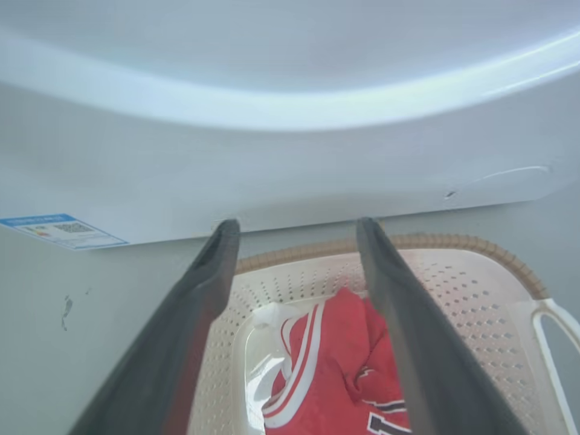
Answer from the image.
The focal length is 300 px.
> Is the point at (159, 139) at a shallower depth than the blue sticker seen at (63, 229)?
Yes.
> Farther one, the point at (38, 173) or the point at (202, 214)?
The point at (202, 214).
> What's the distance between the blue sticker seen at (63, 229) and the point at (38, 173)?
12.5 cm.
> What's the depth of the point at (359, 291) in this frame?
32.4 cm.
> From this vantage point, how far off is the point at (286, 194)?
27.8 cm.
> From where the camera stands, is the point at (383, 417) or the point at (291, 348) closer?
The point at (383, 417).
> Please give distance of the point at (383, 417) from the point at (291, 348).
9.7 cm.
